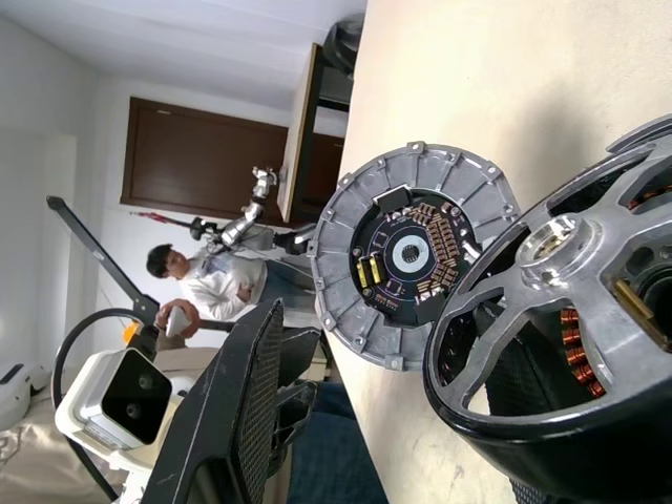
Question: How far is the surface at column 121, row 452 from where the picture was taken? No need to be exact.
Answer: 21 cm

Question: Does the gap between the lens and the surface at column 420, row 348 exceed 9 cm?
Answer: yes

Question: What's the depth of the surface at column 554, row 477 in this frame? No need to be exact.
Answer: 6 cm

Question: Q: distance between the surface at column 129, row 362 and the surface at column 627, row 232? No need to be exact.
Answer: 23 cm

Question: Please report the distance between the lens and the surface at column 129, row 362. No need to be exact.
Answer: 23 cm

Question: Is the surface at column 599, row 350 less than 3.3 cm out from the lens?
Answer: no

